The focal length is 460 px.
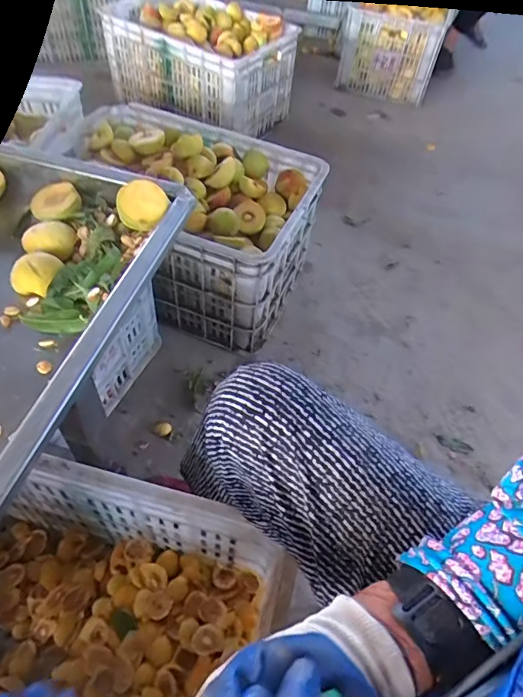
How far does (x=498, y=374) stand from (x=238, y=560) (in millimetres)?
772

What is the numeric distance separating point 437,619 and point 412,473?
14.0 cm

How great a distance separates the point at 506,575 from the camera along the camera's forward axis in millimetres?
267

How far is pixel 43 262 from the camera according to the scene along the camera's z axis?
0.488m

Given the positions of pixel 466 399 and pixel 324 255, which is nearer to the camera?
pixel 466 399

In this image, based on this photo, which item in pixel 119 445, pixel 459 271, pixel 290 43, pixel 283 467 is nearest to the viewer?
pixel 283 467

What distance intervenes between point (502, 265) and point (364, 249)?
429 millimetres

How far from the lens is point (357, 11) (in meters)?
1.543

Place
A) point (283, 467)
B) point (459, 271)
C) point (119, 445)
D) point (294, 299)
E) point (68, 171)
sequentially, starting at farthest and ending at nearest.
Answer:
point (459, 271), point (294, 299), point (119, 445), point (68, 171), point (283, 467)

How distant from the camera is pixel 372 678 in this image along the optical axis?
255mm

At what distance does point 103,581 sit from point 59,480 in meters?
0.212

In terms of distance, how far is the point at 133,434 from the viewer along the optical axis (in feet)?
2.738

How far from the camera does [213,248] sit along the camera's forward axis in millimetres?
773

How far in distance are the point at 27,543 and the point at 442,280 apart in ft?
3.561

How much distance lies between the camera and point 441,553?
288 mm

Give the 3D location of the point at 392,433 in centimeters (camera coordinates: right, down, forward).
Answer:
(25.7, 16.7, 89.9)

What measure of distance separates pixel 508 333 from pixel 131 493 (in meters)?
1.019

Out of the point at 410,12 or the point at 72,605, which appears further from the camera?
the point at 410,12

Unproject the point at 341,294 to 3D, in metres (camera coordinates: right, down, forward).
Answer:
(0.199, -0.134, 1.142)

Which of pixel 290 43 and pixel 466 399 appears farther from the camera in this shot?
pixel 290 43

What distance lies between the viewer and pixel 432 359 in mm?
1046

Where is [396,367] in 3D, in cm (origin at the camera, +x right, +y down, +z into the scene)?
(29.6, 4.3, 100.4)

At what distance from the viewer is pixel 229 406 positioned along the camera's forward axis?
37.9 centimetres
